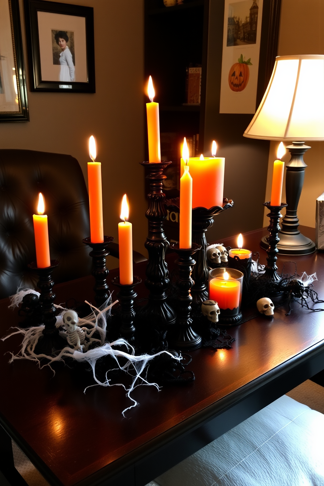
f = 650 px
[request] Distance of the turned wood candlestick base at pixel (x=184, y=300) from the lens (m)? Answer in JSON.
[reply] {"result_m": 1.25}
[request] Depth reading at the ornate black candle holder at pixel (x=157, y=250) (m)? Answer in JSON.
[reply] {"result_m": 1.29}
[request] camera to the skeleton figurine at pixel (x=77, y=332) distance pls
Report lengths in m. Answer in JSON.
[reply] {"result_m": 1.23}
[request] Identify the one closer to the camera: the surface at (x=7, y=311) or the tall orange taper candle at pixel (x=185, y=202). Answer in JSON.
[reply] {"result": "tall orange taper candle at pixel (x=185, y=202)"}
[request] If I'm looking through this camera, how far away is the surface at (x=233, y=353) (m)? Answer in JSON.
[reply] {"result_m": 1.28}
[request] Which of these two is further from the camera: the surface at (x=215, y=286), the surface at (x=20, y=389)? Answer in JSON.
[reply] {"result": "surface at (x=215, y=286)"}
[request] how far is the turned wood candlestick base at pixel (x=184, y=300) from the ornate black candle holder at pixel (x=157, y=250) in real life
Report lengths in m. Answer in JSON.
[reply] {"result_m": 0.12}
